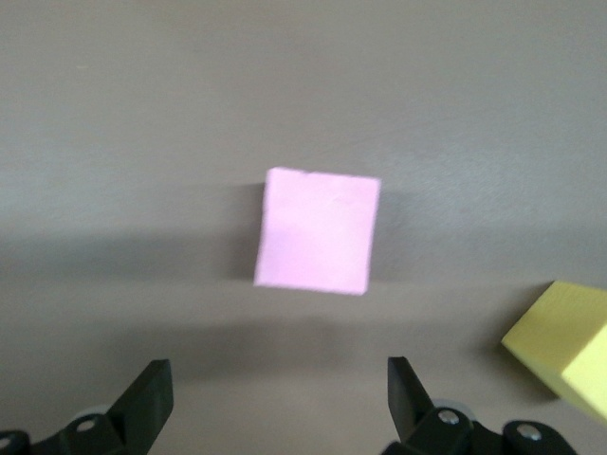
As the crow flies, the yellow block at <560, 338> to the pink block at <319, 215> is 16.5 centimeters.
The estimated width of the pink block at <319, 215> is 5.9 centimeters.
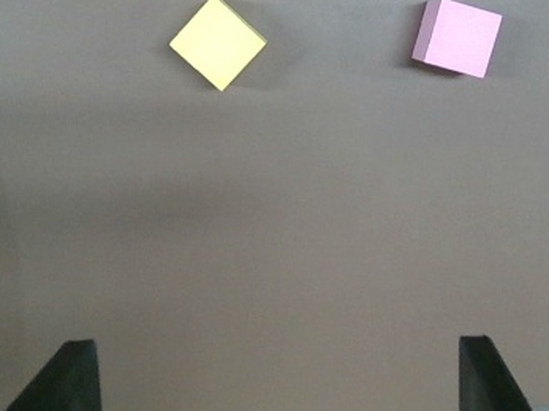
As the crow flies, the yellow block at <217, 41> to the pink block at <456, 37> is 21.6 centimeters.
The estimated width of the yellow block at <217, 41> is 6.2 centimeters.
